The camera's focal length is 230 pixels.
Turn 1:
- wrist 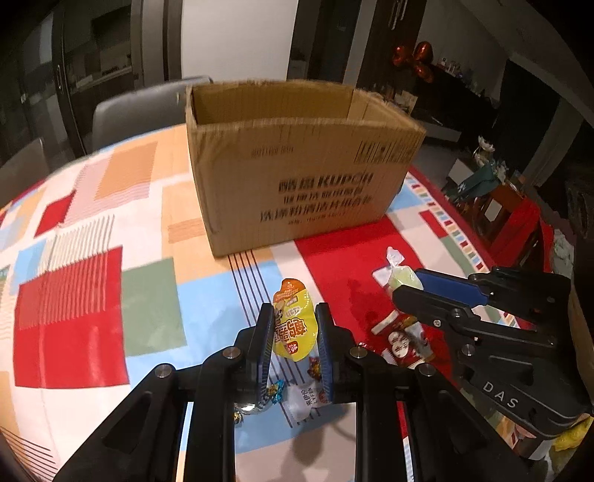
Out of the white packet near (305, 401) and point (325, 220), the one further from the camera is point (325, 220).
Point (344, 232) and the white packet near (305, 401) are 20.6 centimetres apart.
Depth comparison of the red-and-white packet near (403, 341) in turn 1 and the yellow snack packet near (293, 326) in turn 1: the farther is the red-and-white packet.
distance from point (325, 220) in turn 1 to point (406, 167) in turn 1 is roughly 11.4 centimetres
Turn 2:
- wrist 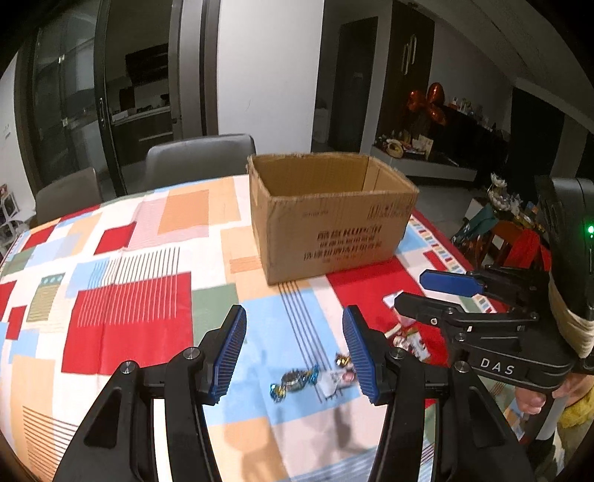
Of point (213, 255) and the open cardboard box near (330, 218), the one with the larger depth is point (213, 255).
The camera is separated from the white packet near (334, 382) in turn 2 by 22.5 centimetres.
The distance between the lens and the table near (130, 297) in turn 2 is 30.0 centimetres.
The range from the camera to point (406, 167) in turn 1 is 22.4 centimetres.
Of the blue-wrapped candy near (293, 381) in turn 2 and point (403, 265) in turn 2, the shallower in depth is the blue-wrapped candy near (293, 381) in turn 2.
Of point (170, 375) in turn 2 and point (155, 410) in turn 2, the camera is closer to point (170, 375) in turn 2.
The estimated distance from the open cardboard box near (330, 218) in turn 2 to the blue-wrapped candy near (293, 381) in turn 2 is 19.8 centimetres.
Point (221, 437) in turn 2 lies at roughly 17.9 centimetres from the camera.
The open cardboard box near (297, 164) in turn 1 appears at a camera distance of 17.4 centimetres.
